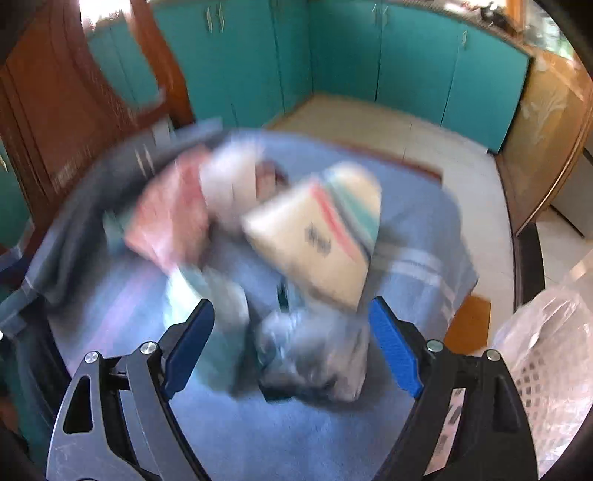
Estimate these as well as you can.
Question: Is pixel (177, 407) farther from the camera than pixel (399, 65), or is it the other way around? Answer in a sentence.
Answer: It would be pixel (399, 65).

Question: Ranking pixel (319, 82) and pixel (154, 300) by distance from the camera, which comes out farther? Answer in a sentence.
Answer: That would be pixel (319, 82).

Question: How far is pixel (177, 407) located from pixel (154, 300) in centimetres? A rough figure will do. Answer in a sentence.
Answer: They're about 10cm apart.

Question: How far from the camera would you say pixel (401, 70) is in centimetres? A rough figure will do. Answer in a sentence.
Answer: It's about 89cm away.

Question: From this vantage point, how far off is pixel (140, 224) in centimetres? A rough figure will do. Answer in a sentence.
Answer: It's 19cm away.

Question: How far does pixel (314, 70) sit from pixel (140, 224) in centimetres? A rough figure will do. Answer in a sentence.
Answer: I'd say 146cm.

